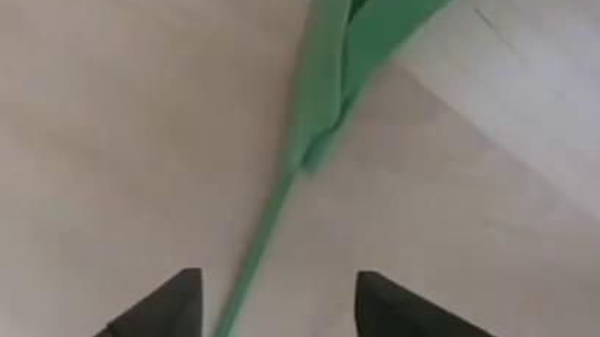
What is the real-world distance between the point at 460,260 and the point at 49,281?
0.129 m

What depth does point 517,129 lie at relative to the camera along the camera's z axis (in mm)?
138

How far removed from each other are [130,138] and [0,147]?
38mm

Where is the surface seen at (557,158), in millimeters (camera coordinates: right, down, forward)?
(70, -2, 142)

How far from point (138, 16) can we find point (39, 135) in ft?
0.142

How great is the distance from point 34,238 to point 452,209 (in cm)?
12.6

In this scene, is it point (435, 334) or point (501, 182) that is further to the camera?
point (501, 182)

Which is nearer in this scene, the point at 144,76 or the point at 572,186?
the point at 144,76

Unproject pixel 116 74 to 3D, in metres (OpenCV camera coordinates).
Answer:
(-0.049, -0.025, 0.122)

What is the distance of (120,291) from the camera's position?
0.475 ft

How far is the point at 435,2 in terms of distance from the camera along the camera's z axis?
12.5 cm

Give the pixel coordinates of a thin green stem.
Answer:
(254,254)

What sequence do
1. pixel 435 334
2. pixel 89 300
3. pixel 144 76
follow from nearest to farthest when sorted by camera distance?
pixel 435 334 → pixel 144 76 → pixel 89 300

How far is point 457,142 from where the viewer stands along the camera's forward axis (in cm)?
13.8

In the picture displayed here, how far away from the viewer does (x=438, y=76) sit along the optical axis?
131 millimetres

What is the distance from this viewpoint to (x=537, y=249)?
152mm

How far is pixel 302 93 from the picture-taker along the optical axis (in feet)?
0.423

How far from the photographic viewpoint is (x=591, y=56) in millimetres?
133
